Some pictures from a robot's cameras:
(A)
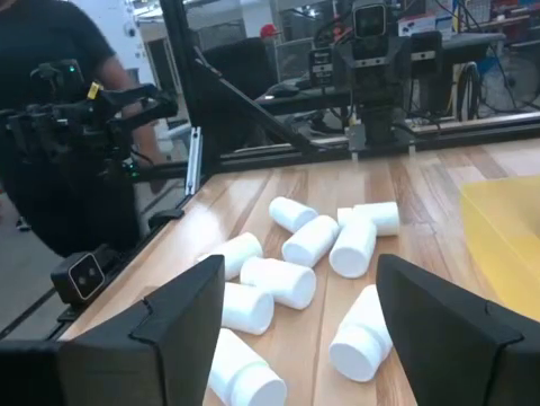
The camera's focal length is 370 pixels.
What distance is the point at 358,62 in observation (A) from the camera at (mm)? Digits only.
526
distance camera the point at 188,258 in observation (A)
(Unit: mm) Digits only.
478
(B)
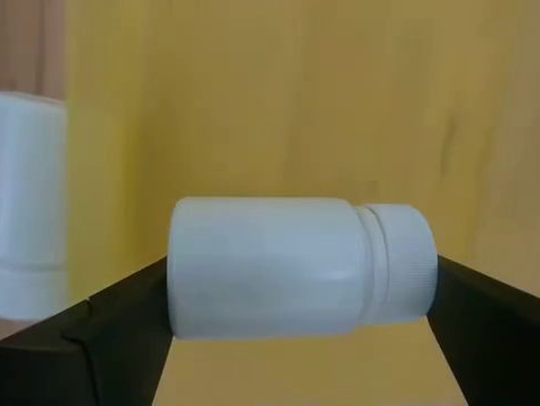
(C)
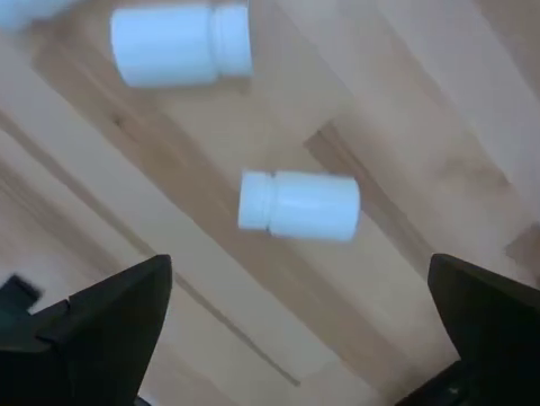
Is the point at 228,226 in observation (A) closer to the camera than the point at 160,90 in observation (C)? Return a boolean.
false
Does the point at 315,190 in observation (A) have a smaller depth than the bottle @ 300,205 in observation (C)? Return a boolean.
false
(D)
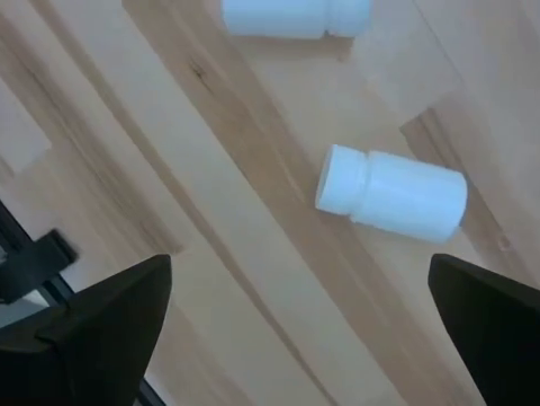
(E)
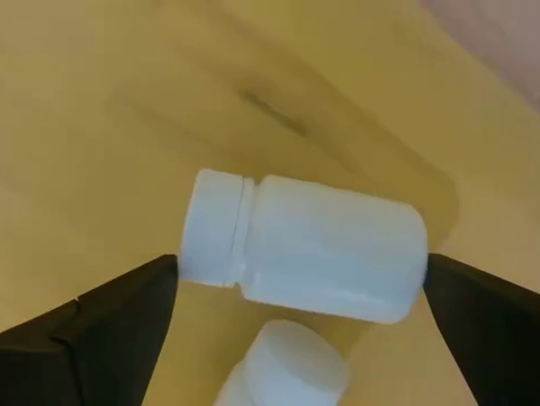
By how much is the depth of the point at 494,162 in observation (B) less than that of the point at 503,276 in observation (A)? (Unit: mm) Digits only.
104
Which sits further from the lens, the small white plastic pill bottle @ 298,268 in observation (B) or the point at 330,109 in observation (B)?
point at 330,109 in observation (B)
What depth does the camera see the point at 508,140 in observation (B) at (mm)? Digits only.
181
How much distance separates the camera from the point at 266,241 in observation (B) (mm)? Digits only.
90
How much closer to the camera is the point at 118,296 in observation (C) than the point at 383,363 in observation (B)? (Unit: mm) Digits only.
120
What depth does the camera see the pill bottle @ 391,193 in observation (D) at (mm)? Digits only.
181
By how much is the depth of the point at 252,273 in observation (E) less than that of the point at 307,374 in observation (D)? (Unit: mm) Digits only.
141
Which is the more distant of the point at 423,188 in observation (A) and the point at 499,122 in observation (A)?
point at 499,122 in observation (A)
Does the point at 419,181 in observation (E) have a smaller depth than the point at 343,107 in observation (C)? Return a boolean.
true
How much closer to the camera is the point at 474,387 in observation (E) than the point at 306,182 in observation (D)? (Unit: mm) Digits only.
136
